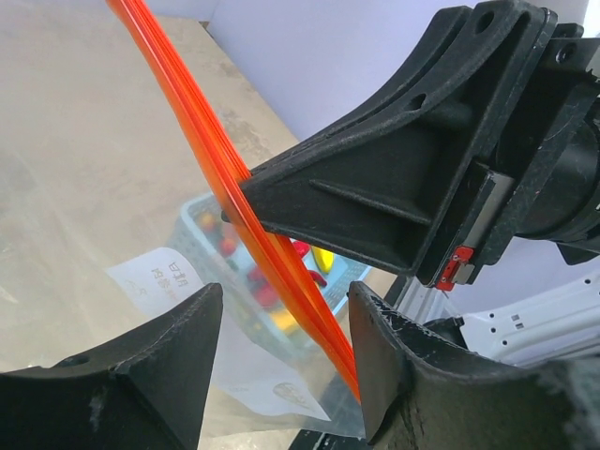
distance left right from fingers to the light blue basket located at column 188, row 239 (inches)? Left: 4.7 inches
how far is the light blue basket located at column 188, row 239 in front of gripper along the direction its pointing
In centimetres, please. 18.2 centimetres
